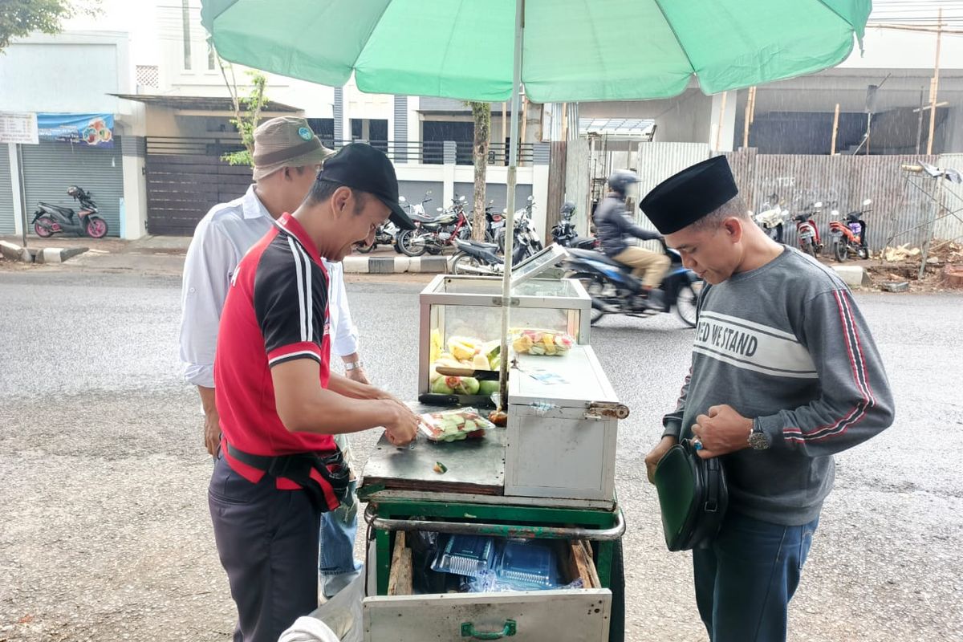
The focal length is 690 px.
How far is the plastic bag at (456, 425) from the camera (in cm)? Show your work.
Opposite edges: (419, 431), (489, 420)
True size ≈ 22.4 cm
Apparent size = √((489 - 419)² + (431 - 420)²) = 71 px
Distance = focal length · true size / apparent size = 690 · 22.4 / 71 = 217.7 cm
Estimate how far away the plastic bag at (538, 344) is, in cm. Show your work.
Opposite edges: (511, 340), (573, 344)
True size ≈ 21.6 cm
Apparent size = √((573 - 511)² + (344 - 340)²) = 62 px
Distance = focal length · true size / apparent size = 690 · 21.6 / 62 = 240.4 cm
